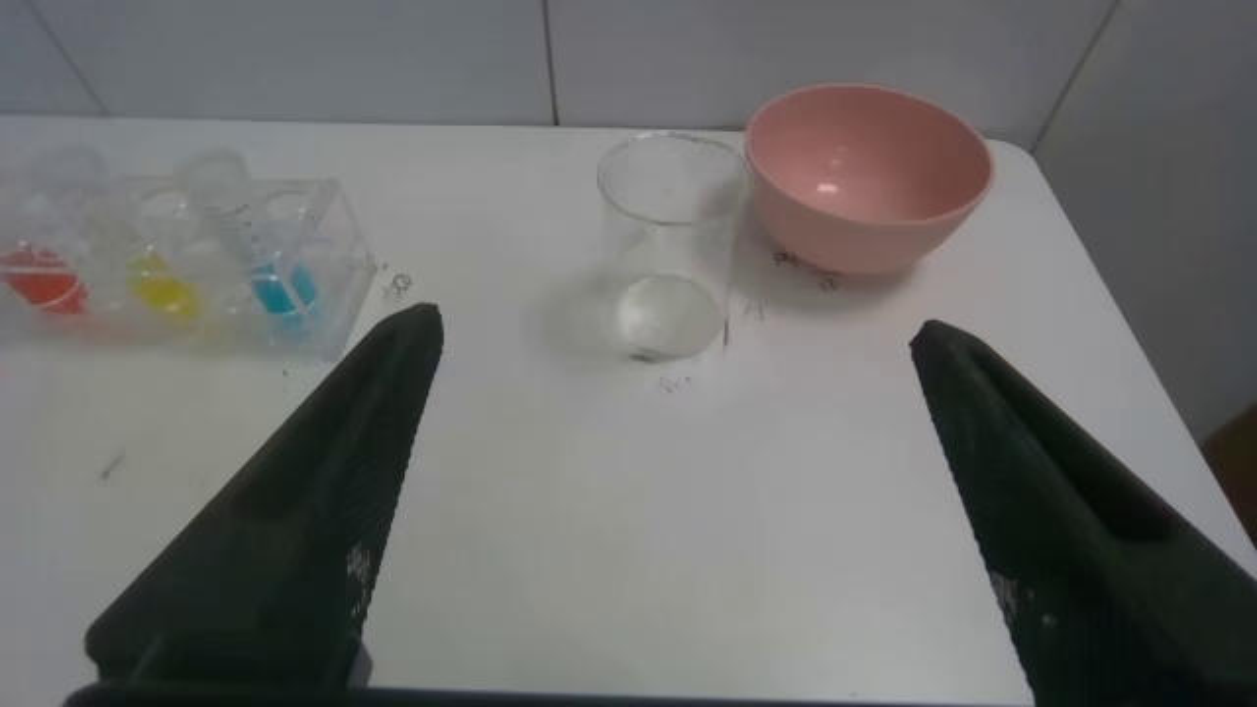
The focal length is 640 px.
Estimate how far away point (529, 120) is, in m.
0.536
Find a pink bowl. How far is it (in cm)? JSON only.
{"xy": [871, 163], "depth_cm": 44.8}
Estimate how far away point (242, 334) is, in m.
0.398
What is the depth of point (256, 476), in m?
0.080
